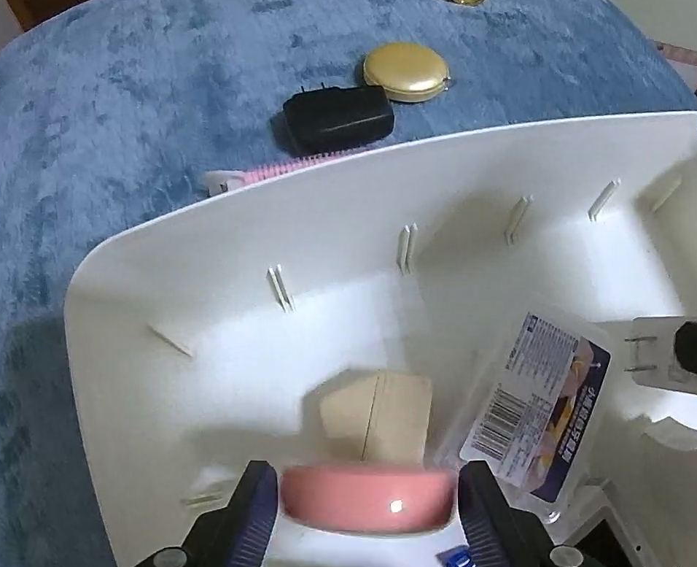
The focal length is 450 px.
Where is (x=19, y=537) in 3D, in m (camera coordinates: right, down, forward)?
(-0.177, 0.123, 0.160)

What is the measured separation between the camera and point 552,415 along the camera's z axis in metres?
0.154

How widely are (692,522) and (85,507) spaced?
0.287 m

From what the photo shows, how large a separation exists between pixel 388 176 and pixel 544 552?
0.123 metres

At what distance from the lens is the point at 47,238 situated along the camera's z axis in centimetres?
23.0

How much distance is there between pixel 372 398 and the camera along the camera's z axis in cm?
17.1

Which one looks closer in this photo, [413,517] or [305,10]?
[413,517]

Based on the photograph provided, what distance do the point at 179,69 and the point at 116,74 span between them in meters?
0.058

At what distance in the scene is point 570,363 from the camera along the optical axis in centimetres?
16.2

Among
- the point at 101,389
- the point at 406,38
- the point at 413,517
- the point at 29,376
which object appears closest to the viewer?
the point at 413,517

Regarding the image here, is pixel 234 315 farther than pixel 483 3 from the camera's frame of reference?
No

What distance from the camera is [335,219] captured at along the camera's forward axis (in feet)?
0.537

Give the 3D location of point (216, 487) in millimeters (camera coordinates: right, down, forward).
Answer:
(-58, 86, 172)

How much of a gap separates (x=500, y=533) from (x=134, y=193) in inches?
9.79

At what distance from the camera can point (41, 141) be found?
10.43 inches

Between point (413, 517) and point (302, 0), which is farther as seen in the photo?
point (302, 0)

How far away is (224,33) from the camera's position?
0.987 feet

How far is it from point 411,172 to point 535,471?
11.8 cm

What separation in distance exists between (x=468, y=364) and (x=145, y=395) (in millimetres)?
138

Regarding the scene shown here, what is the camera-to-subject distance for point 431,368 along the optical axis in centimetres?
19.5

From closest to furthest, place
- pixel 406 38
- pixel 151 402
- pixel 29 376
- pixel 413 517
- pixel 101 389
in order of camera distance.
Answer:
pixel 413 517 < pixel 101 389 < pixel 151 402 < pixel 29 376 < pixel 406 38

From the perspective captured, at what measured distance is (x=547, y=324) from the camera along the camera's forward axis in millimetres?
169

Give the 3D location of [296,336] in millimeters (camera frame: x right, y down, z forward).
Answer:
(-24, 24, 202)
